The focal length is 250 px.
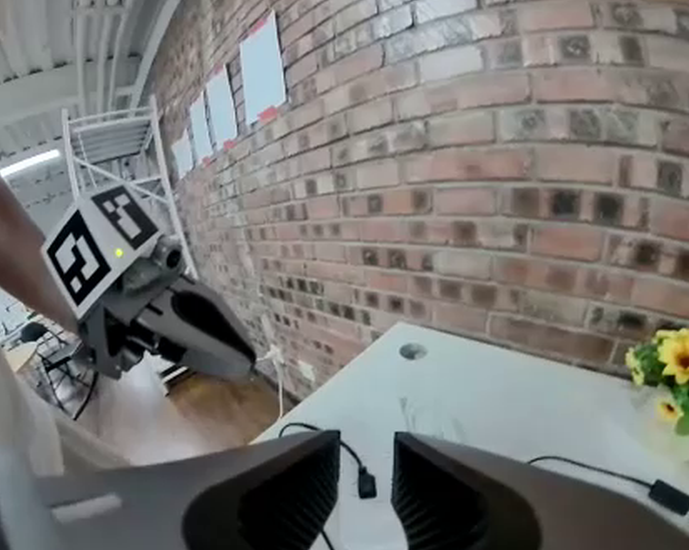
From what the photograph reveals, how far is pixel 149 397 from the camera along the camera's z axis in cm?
152.4

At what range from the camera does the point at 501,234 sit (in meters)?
0.386

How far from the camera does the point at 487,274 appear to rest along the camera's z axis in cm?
42.3

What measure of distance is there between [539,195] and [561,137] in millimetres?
96

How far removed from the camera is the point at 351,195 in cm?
58.7

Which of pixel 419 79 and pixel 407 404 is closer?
pixel 407 404

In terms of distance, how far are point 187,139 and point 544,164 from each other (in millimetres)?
1499

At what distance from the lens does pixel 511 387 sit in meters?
0.336

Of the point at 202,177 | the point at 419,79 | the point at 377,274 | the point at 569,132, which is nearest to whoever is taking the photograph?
the point at 569,132

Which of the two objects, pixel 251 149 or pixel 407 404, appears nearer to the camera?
pixel 407 404

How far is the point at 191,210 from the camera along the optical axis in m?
1.426

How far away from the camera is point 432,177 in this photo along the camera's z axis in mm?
442

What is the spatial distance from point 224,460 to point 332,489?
2.20 inches

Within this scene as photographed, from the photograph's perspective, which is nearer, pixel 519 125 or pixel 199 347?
pixel 199 347

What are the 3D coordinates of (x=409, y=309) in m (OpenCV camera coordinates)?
(0.154, 0.080, 0.577)

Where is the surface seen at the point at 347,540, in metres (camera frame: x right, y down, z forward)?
(-0.004, 0.276, 0.178)

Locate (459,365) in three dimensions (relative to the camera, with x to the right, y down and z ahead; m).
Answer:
(0.213, 0.166, 0.414)

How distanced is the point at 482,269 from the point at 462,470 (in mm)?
438

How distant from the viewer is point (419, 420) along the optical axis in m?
0.297

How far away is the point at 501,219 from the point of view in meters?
0.379

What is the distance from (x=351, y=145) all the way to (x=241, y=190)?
0.563 meters

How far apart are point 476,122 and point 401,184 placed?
18.2cm

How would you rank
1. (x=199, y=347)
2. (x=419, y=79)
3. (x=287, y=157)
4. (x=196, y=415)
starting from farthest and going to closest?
(x=196, y=415), (x=287, y=157), (x=419, y=79), (x=199, y=347)
